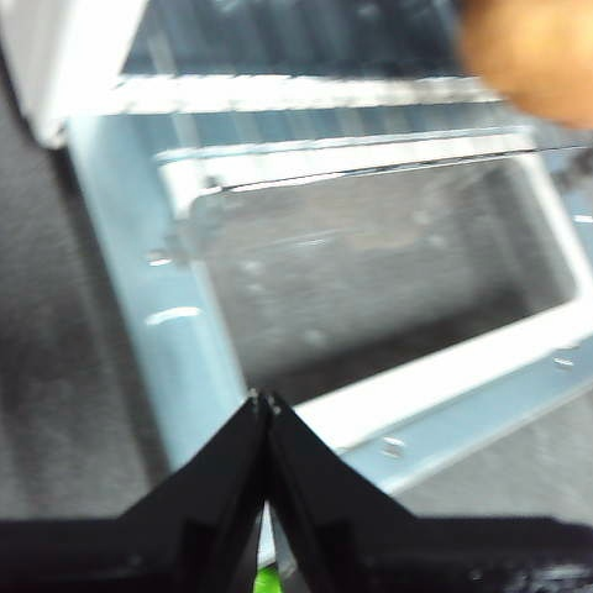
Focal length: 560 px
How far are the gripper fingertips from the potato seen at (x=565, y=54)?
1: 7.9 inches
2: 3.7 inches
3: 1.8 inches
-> 1
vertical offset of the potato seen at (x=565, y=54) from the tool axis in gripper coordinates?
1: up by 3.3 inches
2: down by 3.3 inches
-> 1
